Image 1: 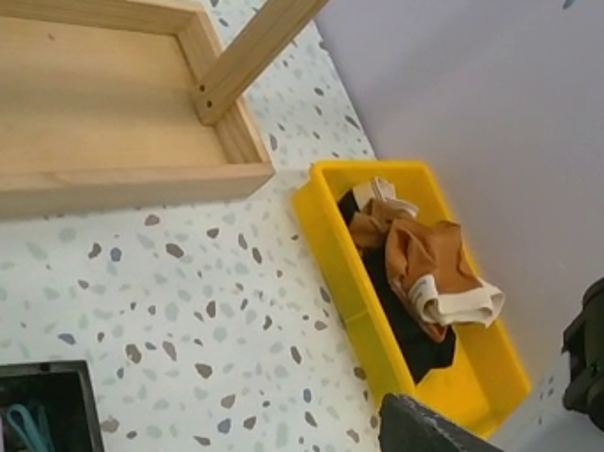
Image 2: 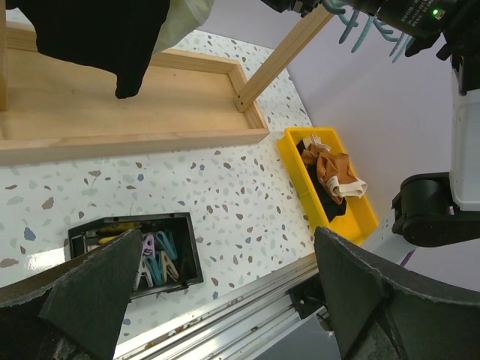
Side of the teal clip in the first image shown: left.
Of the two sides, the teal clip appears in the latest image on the left.
